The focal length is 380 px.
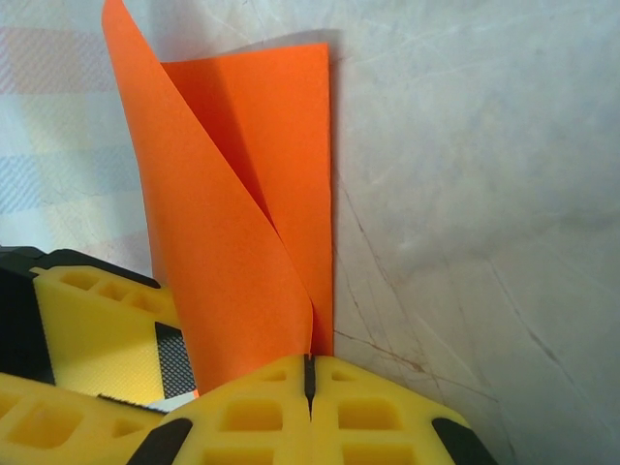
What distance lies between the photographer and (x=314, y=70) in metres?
0.069

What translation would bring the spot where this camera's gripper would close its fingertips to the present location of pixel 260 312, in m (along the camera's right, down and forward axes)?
(-0.013, -0.015, 0.003)

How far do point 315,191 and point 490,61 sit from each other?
0.038 meters

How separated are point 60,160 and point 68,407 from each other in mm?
176

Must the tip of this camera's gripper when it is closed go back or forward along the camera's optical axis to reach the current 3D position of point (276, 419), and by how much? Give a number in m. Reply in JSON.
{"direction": "back", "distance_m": 0.022}

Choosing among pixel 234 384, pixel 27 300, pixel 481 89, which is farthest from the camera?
pixel 27 300

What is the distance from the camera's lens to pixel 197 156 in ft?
0.305

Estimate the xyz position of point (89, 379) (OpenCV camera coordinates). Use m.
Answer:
(-0.072, 0.048, 0.125)

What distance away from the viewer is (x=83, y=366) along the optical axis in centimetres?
12.4

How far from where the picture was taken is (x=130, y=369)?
0.406 ft

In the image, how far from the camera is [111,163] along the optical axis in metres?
0.156

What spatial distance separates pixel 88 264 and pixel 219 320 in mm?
63

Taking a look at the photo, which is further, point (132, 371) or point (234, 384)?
point (132, 371)

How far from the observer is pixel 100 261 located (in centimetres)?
13.9

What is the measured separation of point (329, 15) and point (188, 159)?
4.8 centimetres

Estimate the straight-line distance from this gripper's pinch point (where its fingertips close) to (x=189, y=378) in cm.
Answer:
5.3

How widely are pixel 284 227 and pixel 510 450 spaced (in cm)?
5.9

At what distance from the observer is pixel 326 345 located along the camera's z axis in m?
0.088

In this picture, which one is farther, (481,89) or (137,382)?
(137,382)

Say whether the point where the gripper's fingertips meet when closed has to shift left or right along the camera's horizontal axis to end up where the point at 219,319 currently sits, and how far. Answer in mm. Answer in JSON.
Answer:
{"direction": "left", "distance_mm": 25}

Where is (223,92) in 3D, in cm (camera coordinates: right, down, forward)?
(-1.9, -3.3, 8.8)

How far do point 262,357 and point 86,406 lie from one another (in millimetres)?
41

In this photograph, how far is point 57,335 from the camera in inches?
4.76

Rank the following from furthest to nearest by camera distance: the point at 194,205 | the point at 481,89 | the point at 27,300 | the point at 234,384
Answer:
the point at 27,300, the point at 194,205, the point at 234,384, the point at 481,89

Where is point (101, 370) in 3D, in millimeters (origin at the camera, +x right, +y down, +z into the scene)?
(-67, 45, 124)

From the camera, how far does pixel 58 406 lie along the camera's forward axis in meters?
0.079

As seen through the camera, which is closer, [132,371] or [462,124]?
[462,124]
